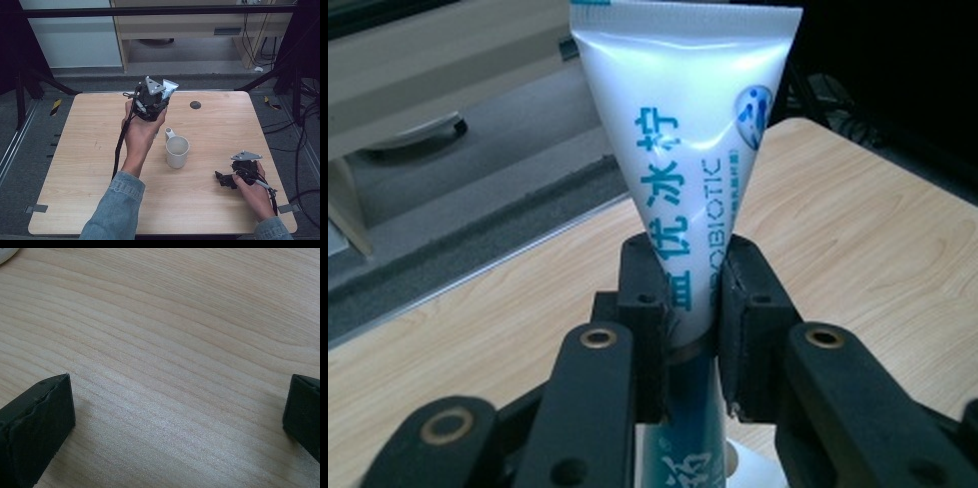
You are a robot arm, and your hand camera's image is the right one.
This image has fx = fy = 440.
Am I right that the white toothpaste tube at [688, 131] is closer to the camera than the surface at [828, 226], or not?
yes
What is the Euclidean distance between the surface at [724, 82] and the white toothpaste tube at [688, 131], in centimetres?
Close to 1.1cm.
what's the real distance the surface at [699, 39] to the surface at [385, 198]
[centimetres]
Around 178.1cm, point to point.
Give the depth of the surface at [724, 82] relative to the camera. [centimetres]
About 8.2cm from the camera.
From the surface at [869, 327], how far is the surface at [828, 226], in centimetres?
About 11.7cm, straight-line.
Has the surface at [385, 198] got more than 300cm of space between it and the camera?
no
